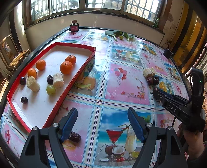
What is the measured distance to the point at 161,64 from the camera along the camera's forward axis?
29.4 cm

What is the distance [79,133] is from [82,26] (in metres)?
0.631

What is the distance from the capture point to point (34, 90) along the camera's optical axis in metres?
0.148

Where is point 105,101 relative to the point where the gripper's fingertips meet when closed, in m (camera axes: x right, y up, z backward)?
(0.005, 0.005, -0.038)

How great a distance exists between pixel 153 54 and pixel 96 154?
1.523ft

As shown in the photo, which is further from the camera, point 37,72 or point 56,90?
point 37,72

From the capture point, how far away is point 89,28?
0.443m

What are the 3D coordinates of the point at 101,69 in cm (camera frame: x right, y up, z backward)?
(-0.4, 5.0, -21.9)

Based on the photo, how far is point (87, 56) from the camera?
24.3 centimetres

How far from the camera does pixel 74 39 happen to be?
32.1 cm

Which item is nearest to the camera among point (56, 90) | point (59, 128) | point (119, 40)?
point (59, 128)

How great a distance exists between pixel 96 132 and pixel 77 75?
0.126 m

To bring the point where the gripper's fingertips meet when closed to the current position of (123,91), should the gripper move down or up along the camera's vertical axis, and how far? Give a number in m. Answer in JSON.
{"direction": "up", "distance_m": 0.025}

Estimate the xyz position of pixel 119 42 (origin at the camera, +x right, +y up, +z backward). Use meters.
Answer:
(0.084, 0.222, -0.343)

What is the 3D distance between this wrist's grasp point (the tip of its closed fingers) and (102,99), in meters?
0.041

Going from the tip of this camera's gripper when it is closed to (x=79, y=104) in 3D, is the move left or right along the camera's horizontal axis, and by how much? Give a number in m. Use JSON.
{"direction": "left", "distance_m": 0.049}

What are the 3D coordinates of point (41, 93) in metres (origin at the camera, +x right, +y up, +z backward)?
(-0.152, -0.016, -0.155)

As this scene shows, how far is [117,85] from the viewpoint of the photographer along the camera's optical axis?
0.195 meters

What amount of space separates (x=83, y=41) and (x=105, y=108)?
310 mm

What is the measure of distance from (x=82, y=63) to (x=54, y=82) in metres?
0.101

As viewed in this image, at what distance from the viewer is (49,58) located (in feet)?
0.746

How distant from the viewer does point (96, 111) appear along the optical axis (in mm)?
155

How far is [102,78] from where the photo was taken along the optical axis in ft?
0.662

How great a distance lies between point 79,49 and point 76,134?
0.255 metres

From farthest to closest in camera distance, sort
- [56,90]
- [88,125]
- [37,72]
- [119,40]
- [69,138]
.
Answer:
[119,40]
[37,72]
[56,90]
[88,125]
[69,138]

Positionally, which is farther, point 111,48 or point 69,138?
point 111,48

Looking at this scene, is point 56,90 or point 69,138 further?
point 56,90
